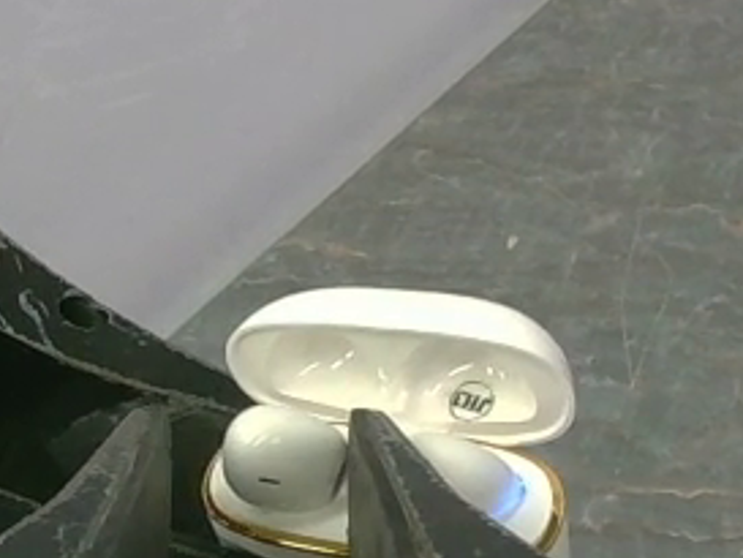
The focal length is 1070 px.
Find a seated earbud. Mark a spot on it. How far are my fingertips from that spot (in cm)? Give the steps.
Where the fingertips would meet: pixel (261, 436), depth ~ 14.9 cm
Seated earbud: pixel (284, 455), depth ~ 15.5 cm
Forward = object depth - fingertip depth = 15.5 - 14.9 = 0.6 cm
Right of the fingertips ~ 0.3 cm
Down from the fingertips ~ 0.4 cm
Total distance = sqrt(forward**2 + right**2 + down**2) = sqrt(0.6**2 + 0.3**2 + 0.4**2) = 0.8 cm
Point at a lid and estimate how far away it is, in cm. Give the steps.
Location: (458, 366)
Opposite edges: (234, 333), (573, 384)
Apparent size = sqrt((573 - 234)**2 + (384 - 333)**2) = 343 px
True size ~ 5.1 cm
Depth = focal length * true size / apparent size = 1070 * 5.1 / 343 = 15.9 cm
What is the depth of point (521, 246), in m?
0.617
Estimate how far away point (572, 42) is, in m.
0.752
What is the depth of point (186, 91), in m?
0.722
